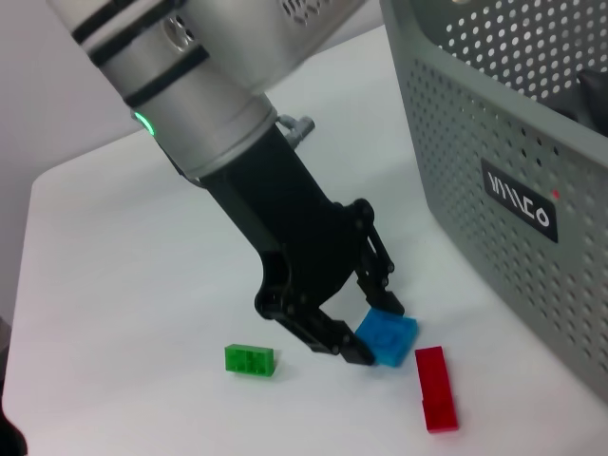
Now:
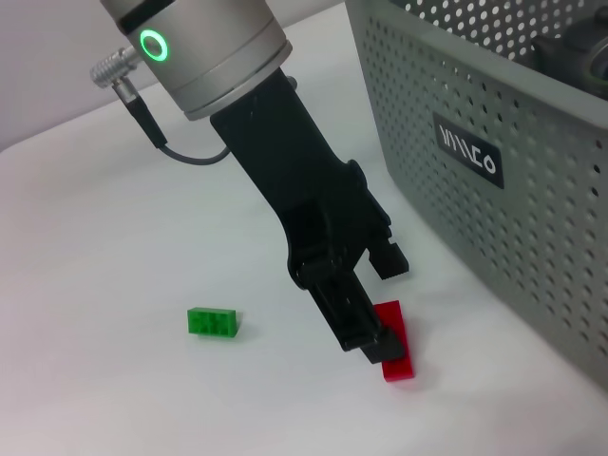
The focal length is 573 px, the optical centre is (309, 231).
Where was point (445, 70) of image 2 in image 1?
[496, 120]
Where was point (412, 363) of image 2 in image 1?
[456, 415]
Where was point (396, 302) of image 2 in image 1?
[438, 348]
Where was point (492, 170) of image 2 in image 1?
[545, 223]
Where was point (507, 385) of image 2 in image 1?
[557, 442]
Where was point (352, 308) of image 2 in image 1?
moved
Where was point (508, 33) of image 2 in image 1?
[553, 67]
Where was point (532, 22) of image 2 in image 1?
[578, 55]
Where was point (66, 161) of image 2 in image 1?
[104, 186]
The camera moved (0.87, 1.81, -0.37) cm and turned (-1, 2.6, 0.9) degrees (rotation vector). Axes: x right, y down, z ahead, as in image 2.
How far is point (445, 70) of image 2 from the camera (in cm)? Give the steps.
In image 1: (496, 120)
Lens distortion: small
Without the rotation = (496, 120) rotated by (1, -2.6, -0.9) degrees = (466, 108)
Parallax in y = 108 - 70 = 38 px
Pixels from centre = 108 - 231 = -123 px
Depth = (focal length · move down - pixels from centre · move ahead) / parallax = (573 · 1.81 - (-123) · (-0.37)) / 38 = (1037.13 - 45.51) / 38 = 991.62 / 38 = 26.1 cm
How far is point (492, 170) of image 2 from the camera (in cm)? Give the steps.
In image 1: (545, 223)
Lens distortion: small
Without the rotation = (545, 223) rotated by (1, -2.6, -0.9) degrees = (515, 210)
Parallax in y = 210 - 170 = 40 px
Pixels from centre = 210 - 231 = -21 px
Depth = (focal length · move down - pixels from centre · move ahead) / parallax = (573 · 1.81 - (-21) · (-0.37)) / 40 = (1037.13 - 7.77) / 40 = 1029.36 / 40 = 25.7 cm
